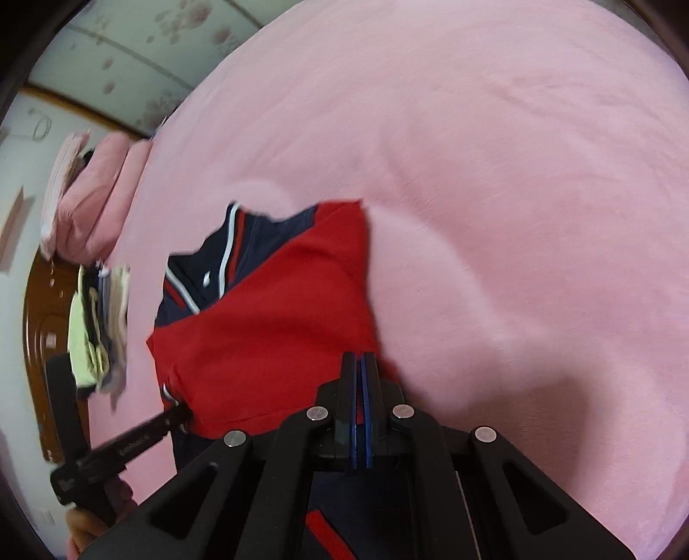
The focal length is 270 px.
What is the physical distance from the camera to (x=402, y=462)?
6.4 cm

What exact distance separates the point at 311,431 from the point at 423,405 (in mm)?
78

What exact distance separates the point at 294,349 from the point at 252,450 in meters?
0.091

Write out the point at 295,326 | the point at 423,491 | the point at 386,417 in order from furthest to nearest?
the point at 295,326, the point at 386,417, the point at 423,491

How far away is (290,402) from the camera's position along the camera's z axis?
14.4 cm

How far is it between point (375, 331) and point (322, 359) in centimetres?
3.4

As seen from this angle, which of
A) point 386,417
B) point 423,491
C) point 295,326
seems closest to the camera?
point 423,491

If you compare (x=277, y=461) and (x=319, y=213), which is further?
(x=319, y=213)

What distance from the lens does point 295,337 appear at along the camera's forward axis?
0.154 m

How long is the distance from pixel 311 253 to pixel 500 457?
145mm

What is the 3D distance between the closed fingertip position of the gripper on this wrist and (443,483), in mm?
86

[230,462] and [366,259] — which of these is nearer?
[230,462]

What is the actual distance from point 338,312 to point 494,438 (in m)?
0.106

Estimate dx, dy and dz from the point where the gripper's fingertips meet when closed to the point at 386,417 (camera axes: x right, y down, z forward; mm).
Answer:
(11, 5, -51)

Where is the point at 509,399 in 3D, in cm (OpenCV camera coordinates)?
(7.9, 5.5, 10.5)

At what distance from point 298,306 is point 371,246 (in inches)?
2.28

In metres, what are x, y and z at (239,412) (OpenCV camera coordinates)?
(-0.077, 0.086, 0.157)

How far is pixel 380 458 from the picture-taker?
63mm

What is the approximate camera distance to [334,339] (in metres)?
0.147

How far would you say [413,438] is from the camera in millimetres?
64

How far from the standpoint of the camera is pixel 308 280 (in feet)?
0.518

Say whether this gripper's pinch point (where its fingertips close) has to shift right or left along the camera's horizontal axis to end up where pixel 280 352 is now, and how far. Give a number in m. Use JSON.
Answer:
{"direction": "left", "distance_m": 0.044}

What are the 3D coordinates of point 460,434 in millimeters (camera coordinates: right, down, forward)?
(36, 47, 70)

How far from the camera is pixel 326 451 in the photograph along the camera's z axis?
0.065 metres

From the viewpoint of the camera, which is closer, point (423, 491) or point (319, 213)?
point (423, 491)

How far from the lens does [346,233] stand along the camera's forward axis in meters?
0.162

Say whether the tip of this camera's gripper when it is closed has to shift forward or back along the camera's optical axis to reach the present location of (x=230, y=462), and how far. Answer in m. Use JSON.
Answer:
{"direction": "back", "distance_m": 0.075}
